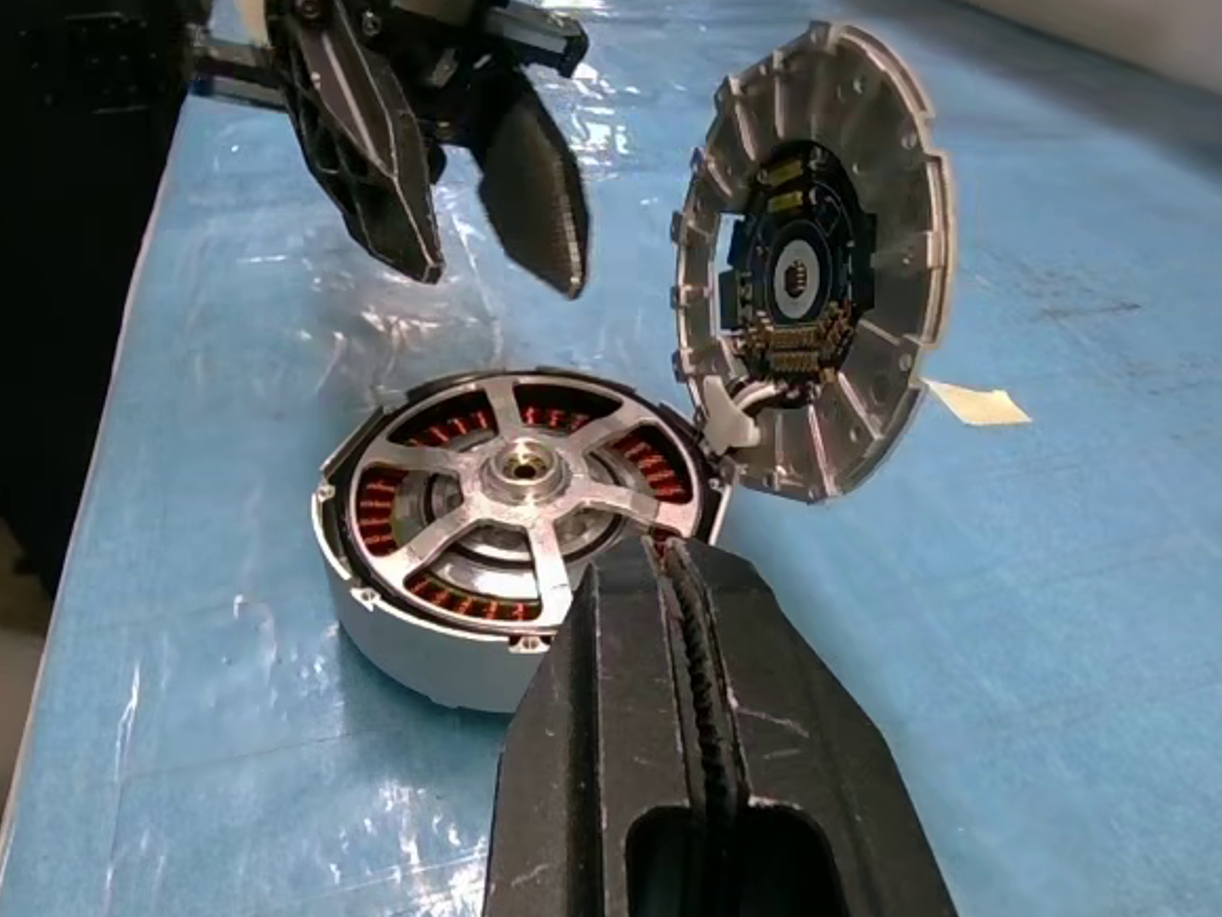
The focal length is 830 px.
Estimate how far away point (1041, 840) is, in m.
0.17
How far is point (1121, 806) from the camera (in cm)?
17.5
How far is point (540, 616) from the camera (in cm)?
16.2
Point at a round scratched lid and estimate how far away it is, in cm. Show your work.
Pixel: (816, 220)
Edges: (813, 26), (813, 500)
Size in pixels = 500 - 26 = 474 px
Physical size ≈ 8.5 cm
Distance = focal length * physical size / size in pixels = 830 * 8.5 / 474 = 14.9 cm
